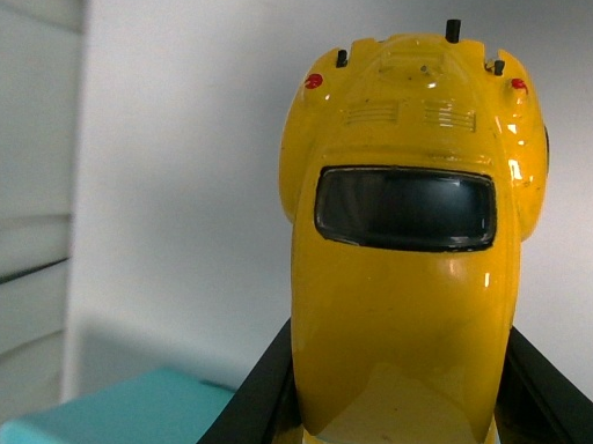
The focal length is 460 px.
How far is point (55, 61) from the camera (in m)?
0.32
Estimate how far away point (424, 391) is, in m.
0.07
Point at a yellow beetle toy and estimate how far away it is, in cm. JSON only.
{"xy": [404, 276], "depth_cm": 6.8}
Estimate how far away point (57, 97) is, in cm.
32.4
